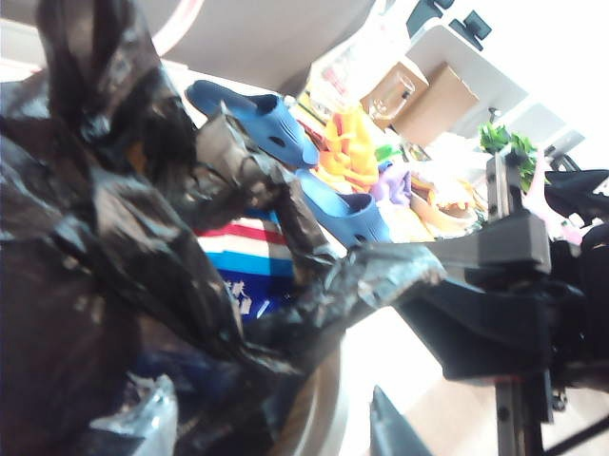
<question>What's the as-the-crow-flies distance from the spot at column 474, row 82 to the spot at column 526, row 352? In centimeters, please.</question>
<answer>about 160.5cm</answer>
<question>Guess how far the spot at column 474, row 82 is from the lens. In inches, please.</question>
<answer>about 62.3in</answer>
